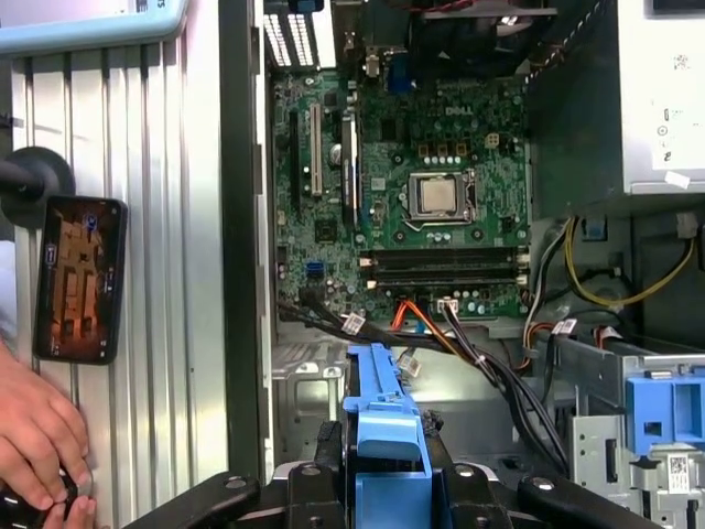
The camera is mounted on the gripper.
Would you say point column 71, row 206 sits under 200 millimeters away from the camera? Nope.
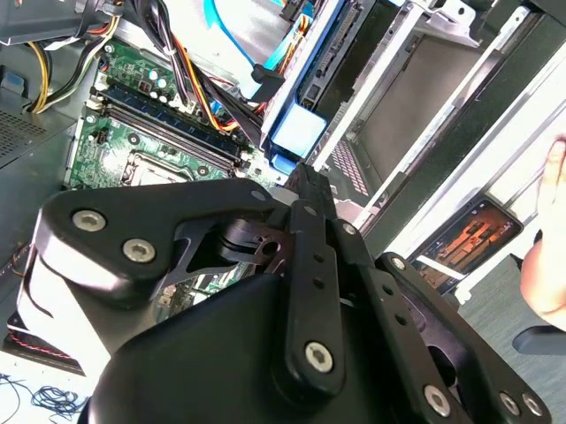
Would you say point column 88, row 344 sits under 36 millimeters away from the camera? Nope.
